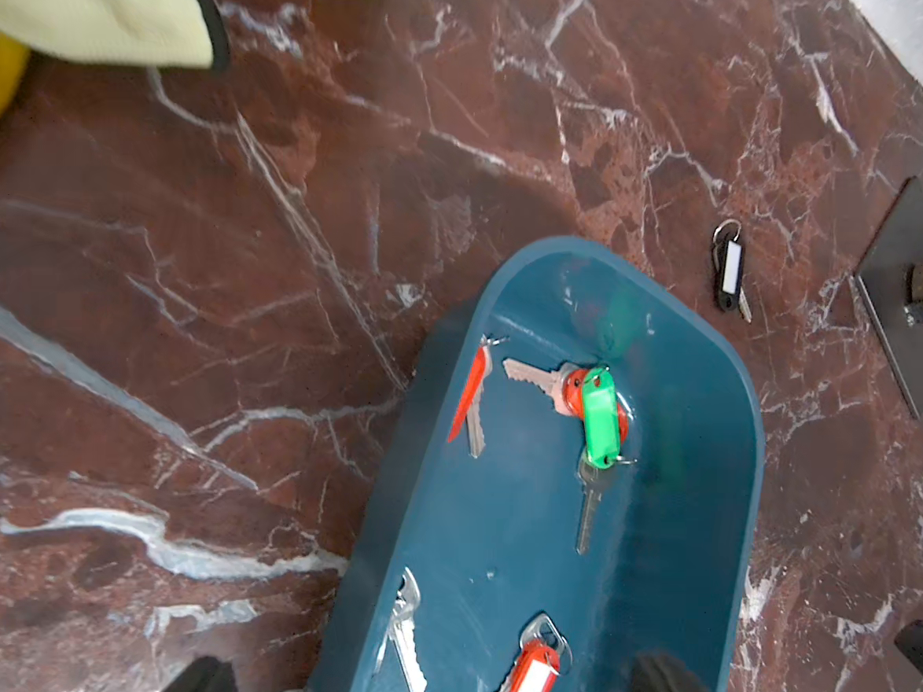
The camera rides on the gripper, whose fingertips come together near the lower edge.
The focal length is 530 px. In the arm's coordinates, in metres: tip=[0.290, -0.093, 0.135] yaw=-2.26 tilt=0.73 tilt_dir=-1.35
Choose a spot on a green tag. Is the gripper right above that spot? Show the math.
Green tag: at (599, 394)
Going straight down, the gripper lands at: (276, 549)
Gap right in the image ≈ 0.158 m
Gap up in the image ≈ 0.059 m
Image right, in the arm's axes = (cos(yaw), sin(yaw)) = (cos(-2.26), sin(-2.26)) = (-0.636, -0.772)
Image up, in the arm's axes = (-sin(yaw), cos(yaw)) = (0.772, -0.636)
Move = gap right · image right + gap up · image up = 0.158 · (-0.636, -0.772) + 0.059 · (0.772, -0.636) = (-0.055, -0.160) m
New position = tip + move = (0.290, -0.093) + (-0.055, -0.160) = (0.235, -0.253) m
Distance to move = √((-0.055)² + (-0.160)²) = 0.169 m
Lined up (within 0.02 m)? 0.169 ≥ 0.02, so no
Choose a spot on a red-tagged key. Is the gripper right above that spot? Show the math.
Red-tagged key: at (536, 672)
Going straight down, the gripper lands at: (276, 549)
Gap right in the image ≈ 0.119 m
Gap up in the image ≈ -0.063 m
Image right, in the arm's axes = (cos(yaw), sin(yaw)) = (cos(-2.26), sin(-2.26)) = (-0.636, -0.772)
Image up, in the arm's axes = (-sin(yaw), cos(yaw)) = (0.772, -0.636)
Move = gap right · image right + gap up · image up = 0.119 · (-0.636, -0.772) + (-0.063) · (0.772, -0.636) = (-0.124, -0.052) m
New position = tip + move = (0.290, -0.093) + (-0.124, -0.052) = (0.166, -0.145) m
Distance to move = √((-0.124)² + (-0.052)²) = 0.134 m
Lined up (within 0.02 m)? 0.134 ≥ 0.02, so no
